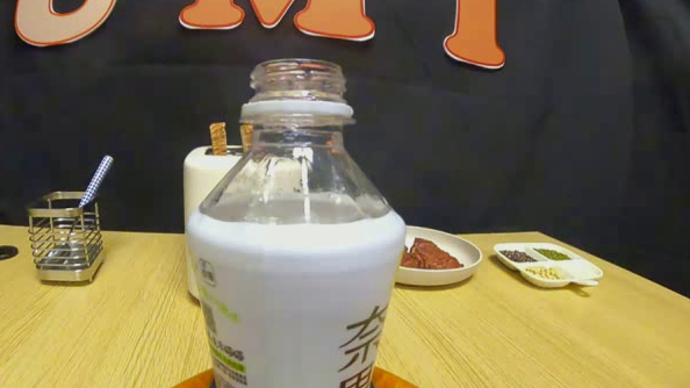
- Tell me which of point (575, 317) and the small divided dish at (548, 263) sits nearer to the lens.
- point (575, 317)
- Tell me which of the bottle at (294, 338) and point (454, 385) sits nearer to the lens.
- the bottle at (294, 338)
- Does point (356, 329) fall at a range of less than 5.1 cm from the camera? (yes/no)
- no
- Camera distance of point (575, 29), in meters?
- 0.772 m
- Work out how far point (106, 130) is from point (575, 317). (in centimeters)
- 74.8 cm
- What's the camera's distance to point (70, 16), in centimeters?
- 47.8 cm
